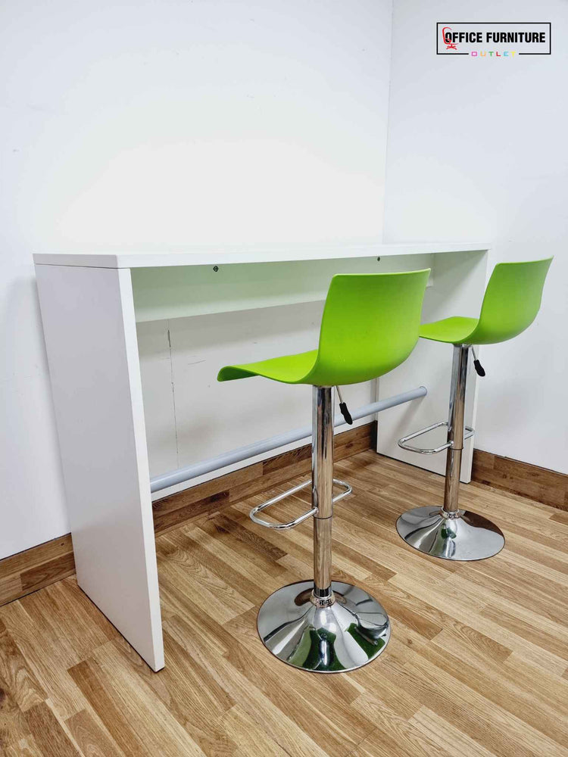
Give me the range from the camera to the table side panel near (x=103, y=444). (in feet)
About 7 feet
Which is larger when measured along its greatest length, the table side panel near (x=103, y=444) or the green seat shell near (x=354, y=332)?
The table side panel
What's the length of the vector from the table side panel near (x=103, y=444) to the white table top near (x=245, y=253) in feet?
About 2 feet
